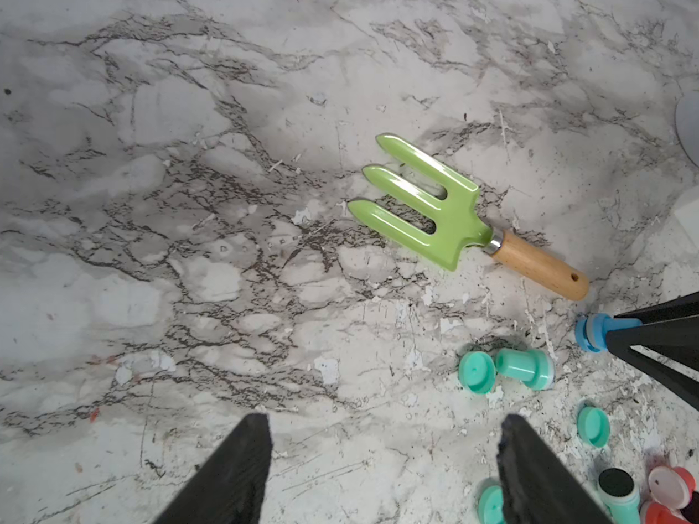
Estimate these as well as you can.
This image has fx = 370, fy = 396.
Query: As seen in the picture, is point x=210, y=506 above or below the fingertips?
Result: Below.
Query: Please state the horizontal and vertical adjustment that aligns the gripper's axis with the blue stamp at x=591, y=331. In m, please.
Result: 0.156 m to the right, then 0.105 m down.
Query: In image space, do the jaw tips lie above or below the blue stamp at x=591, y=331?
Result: Below.
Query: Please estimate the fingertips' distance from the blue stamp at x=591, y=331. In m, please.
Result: 0.239 m.
